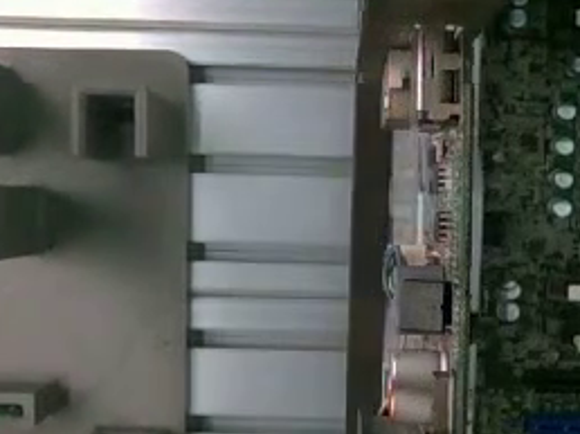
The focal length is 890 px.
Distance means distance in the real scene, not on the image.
Query: Next, the distance between pixel column 495, row 190 and pixel column 527, row 59.
Result: Somewhere around 5.7 cm.
Query: Give me the depth of pixel column 176, row 212.
Result: Looks like 40.1 cm.
Query: What distance separates pixel column 32, row 300 from pixel column 558, row 426?
Result: Around 24.1 cm.
Query: distance camera pixel column 558, row 426
Result: Somewhere near 37.7 cm.
Query: What is the true 3D distance from pixel column 176, row 212 to pixel column 86, row 219?
Result: Estimated: 4.0 cm.
Query: Guess how far pixel column 86, row 219 is from the lens.
Result: Maybe 40.3 cm.
Query: How far away from the viewer does pixel column 527, row 59 sit?
Result: 37.7 cm from the camera.
Query: Estimate the camera's range to pixel column 511, row 185.
Result: It's 37.8 cm away.
